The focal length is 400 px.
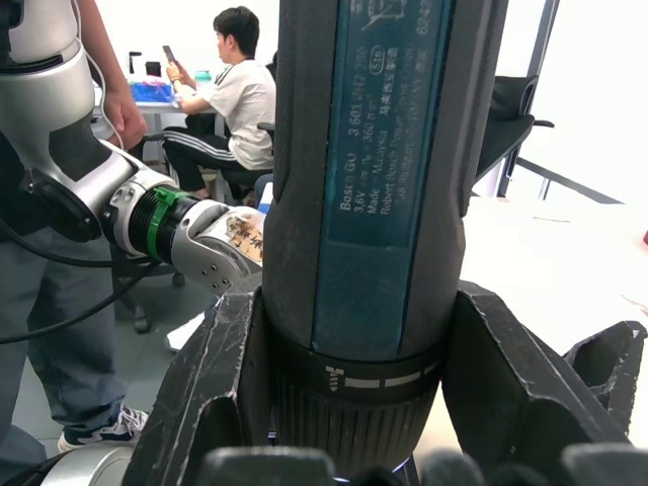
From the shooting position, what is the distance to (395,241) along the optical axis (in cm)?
6.3

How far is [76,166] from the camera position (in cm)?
27.6

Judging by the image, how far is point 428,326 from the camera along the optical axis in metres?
0.072

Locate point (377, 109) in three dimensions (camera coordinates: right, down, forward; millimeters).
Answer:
(7, -19, 58)

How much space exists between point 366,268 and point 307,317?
0.046 ft

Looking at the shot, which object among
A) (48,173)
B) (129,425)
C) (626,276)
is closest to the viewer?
(48,173)

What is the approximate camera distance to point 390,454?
0.086 meters

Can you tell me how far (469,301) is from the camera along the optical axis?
0.244 feet

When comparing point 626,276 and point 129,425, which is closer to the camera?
point 626,276

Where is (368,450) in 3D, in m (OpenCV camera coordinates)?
(0.009, 0.044, 0.083)

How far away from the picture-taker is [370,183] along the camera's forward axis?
0.061 metres

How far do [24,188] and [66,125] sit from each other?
5.7 cm

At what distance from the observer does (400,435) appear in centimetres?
8.4

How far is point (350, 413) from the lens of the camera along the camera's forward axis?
0.077 m

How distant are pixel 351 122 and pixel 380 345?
38 mm

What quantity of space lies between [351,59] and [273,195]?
25mm

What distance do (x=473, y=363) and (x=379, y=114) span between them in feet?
0.149

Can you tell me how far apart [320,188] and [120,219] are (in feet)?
0.858

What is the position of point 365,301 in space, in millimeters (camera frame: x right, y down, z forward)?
(6, 10, 66)

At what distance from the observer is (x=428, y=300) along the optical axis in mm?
69

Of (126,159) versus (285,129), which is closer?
(285,129)

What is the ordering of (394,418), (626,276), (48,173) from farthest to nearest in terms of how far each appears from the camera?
1. (626,276)
2. (48,173)
3. (394,418)

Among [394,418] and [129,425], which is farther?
[129,425]
